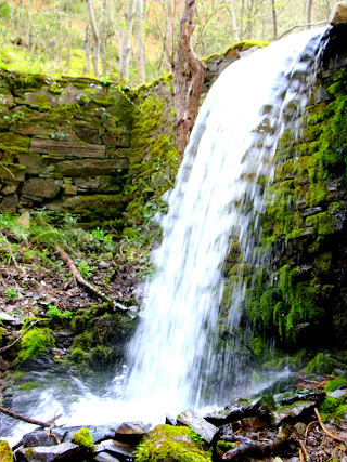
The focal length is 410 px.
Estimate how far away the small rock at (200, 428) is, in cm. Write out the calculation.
Edges: (179, 413), (214, 439)
True size ≈ 23.6 cm
Size in the image = √((214 - 179)² + (439 - 413)²) = 44 px
Distance = focal length · true size / size in the image = 410 · 23.6 / 44 = 219.9 cm
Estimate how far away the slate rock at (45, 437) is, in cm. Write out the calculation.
Edges: (22, 439), (64, 436)
True size ≈ 23.1 cm
Size in the image = √((64 - 22)² + (439 - 436)²) = 42 px
Distance = focal length · true size / size in the image = 410 · 23.1 / 42 = 225.5 cm
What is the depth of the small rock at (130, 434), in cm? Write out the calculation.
Edges: (114, 432), (147, 432)
True size ≈ 17.4 cm
Size in the image = 147 - 114 = 33 px
Distance = focal length · true size / size in the image = 410 · 17.4 / 33 = 216.2 cm
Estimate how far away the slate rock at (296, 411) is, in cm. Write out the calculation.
Edges: (271, 416), (315, 405)
True size ≈ 26.9 cm
Size in the image = √((315 - 271)² + (416 - 405)²) = 45 px
Distance = focal length · true size / size in the image = 410 · 26.9 / 45 = 245.1 cm
